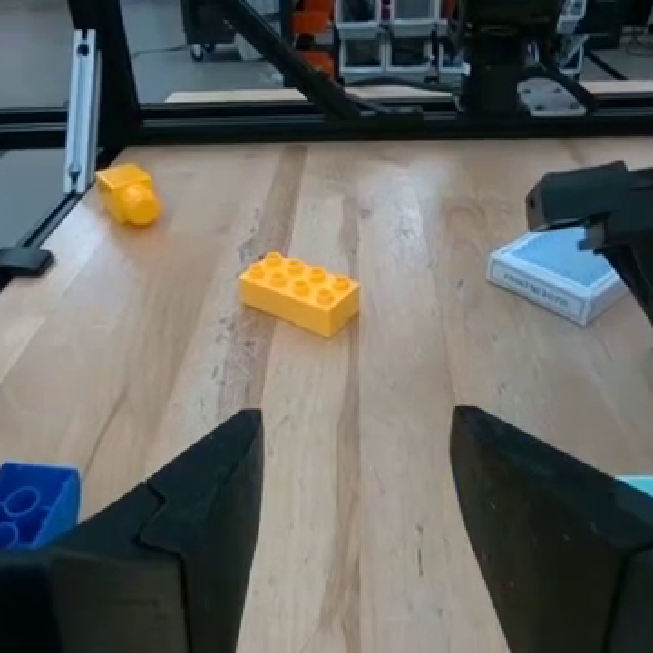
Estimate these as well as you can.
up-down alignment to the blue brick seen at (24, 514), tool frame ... 8.2 cm down.
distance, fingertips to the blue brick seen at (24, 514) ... 15.9 cm.
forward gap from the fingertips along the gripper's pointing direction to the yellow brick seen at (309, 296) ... 21.4 cm.
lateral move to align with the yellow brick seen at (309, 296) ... 0.6 cm to the left.
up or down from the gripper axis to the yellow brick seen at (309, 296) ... Down.
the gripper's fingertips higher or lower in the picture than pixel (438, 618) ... Higher.
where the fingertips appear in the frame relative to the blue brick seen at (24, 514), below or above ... Above.
